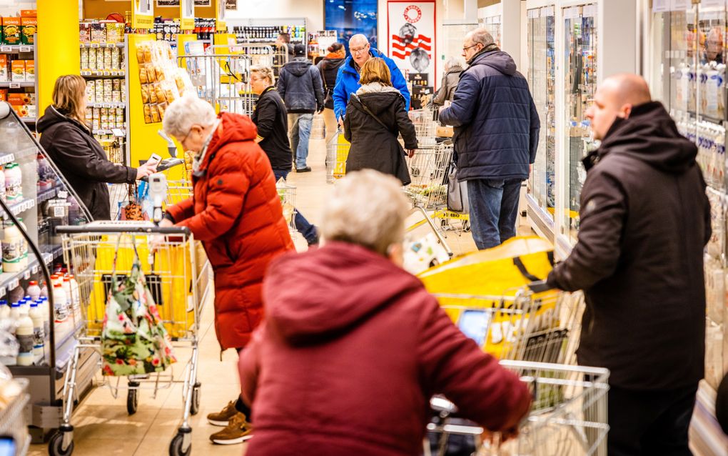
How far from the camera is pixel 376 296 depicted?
2.03 metres

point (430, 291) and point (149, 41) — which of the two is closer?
point (430, 291)

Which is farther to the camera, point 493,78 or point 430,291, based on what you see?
point 493,78

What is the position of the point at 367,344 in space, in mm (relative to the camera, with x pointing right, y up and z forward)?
(7, -251, 2035)

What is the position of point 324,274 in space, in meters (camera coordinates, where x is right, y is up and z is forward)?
(-0.09, -0.10, 2.05)

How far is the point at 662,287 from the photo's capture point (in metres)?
3.08

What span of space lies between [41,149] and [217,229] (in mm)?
1634

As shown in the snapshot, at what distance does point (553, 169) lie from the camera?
28.7 feet

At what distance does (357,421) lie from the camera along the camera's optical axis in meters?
2.02

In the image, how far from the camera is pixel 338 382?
2.03 m

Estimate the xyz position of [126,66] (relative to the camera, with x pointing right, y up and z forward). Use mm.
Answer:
(-2106, 1435, 8406)

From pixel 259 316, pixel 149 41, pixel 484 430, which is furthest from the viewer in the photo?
pixel 149 41

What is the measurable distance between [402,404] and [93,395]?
12.0ft

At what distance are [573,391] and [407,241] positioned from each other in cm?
119

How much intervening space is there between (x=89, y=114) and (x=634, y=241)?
865cm

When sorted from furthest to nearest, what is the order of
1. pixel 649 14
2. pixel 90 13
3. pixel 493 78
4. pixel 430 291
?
pixel 90 13
pixel 493 78
pixel 649 14
pixel 430 291

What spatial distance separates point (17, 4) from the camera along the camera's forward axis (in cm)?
1161

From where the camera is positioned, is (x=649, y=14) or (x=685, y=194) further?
(x=649, y=14)

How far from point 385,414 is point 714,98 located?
112 inches

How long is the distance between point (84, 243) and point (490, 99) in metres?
3.34

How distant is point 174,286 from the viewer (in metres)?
4.39

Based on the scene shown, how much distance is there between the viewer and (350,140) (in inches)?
304

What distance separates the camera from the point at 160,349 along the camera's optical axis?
163 inches
